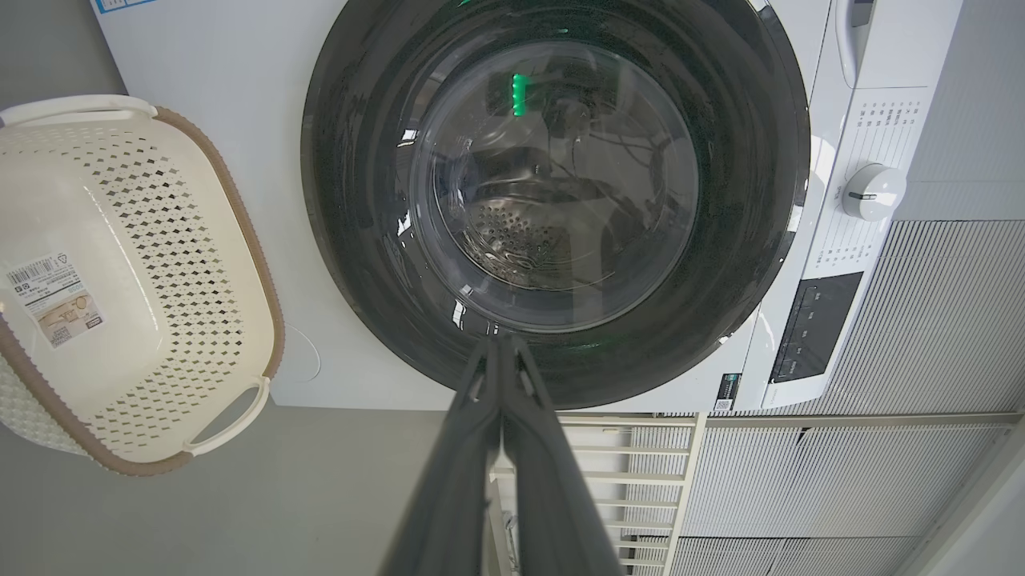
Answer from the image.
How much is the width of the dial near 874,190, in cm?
5.1 cm
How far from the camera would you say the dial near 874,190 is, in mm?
326 mm
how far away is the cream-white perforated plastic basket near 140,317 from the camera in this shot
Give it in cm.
40.4 cm
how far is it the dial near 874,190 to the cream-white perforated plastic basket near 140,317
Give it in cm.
72.6 cm
